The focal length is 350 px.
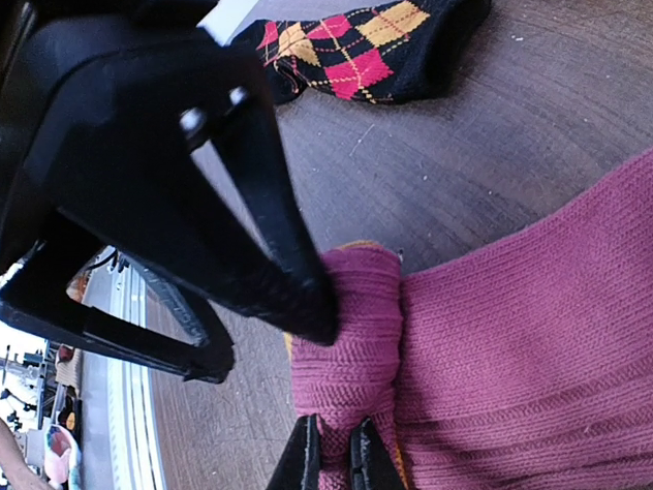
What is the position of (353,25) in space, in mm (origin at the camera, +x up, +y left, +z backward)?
(136, -17, -187)

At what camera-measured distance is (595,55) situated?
82 mm

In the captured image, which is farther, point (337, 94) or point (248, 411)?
point (337, 94)

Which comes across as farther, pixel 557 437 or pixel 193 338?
pixel 193 338

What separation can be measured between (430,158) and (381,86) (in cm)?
4.8

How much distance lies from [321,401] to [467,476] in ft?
0.142

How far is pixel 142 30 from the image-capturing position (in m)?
0.044

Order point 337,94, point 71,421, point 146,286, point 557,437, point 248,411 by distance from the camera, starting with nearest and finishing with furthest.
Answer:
1. point 557,437
2. point 248,411
3. point 337,94
4. point 146,286
5. point 71,421

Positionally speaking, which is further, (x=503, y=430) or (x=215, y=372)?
(x=215, y=372)

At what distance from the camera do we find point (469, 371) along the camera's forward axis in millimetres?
80

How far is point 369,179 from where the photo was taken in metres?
0.143

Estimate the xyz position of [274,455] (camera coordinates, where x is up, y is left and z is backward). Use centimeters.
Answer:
(-8.7, 2.2, -12.7)

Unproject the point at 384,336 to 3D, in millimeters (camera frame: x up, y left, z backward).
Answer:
(-24, -15, -88)

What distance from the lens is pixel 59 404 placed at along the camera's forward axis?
474mm

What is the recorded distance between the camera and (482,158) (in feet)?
0.351

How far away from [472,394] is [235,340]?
5.08 inches

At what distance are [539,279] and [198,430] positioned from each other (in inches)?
7.35

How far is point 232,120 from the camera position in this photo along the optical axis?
0.084m

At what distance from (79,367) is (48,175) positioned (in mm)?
656

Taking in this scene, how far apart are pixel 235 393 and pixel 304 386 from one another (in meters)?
0.091

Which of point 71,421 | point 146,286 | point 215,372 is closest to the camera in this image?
point 215,372

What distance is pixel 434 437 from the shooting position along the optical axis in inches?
3.19

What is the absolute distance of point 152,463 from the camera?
0.667 feet
